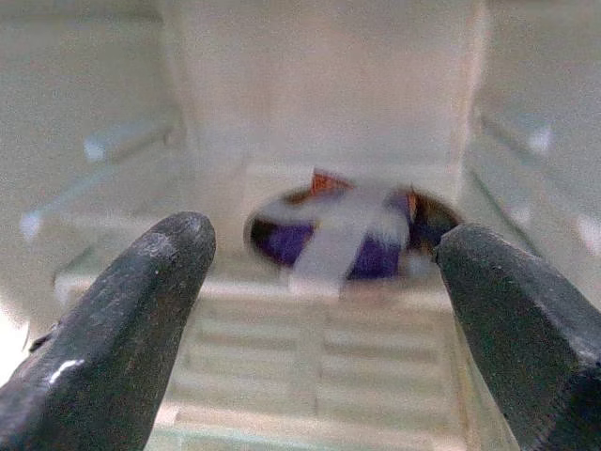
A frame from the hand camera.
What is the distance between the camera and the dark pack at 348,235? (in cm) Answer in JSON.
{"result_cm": 25.1}
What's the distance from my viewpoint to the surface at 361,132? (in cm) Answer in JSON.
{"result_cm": 45.2}
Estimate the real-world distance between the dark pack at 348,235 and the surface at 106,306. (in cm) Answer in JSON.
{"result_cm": 20.0}
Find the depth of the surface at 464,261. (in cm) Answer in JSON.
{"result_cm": 8.9}
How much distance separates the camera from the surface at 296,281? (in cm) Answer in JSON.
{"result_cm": 23.9}
